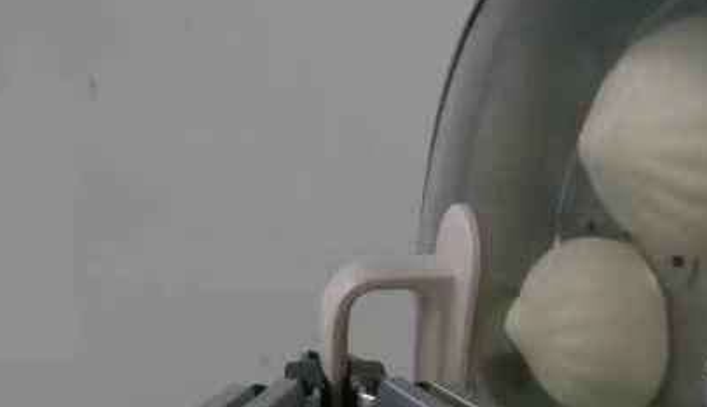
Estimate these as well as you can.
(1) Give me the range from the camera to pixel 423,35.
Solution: 460 mm
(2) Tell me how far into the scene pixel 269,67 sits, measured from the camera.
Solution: 453 mm
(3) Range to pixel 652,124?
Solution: 184 mm
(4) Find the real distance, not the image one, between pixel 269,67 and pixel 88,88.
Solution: 146 mm
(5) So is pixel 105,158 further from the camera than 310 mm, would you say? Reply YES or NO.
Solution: YES
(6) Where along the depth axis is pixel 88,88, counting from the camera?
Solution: 444 mm
